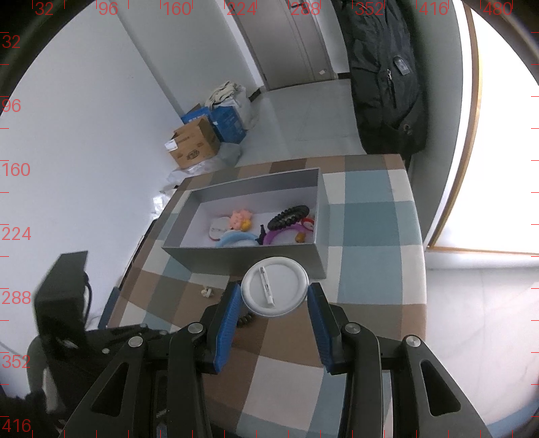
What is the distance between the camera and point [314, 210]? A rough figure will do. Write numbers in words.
Twenty-five centimetres.

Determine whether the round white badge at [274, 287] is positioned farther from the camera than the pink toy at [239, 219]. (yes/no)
No.

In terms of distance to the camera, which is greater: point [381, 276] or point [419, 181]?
Point [419, 181].

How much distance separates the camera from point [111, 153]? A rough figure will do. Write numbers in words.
Seventy-seven centimetres.

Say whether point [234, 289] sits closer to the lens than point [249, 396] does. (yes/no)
Yes.

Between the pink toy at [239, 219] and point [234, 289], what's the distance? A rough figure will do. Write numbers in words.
Seventeen centimetres.

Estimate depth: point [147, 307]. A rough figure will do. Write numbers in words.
Twenty-five centimetres.

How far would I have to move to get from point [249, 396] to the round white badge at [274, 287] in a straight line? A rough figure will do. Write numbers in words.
Thirteen centimetres.

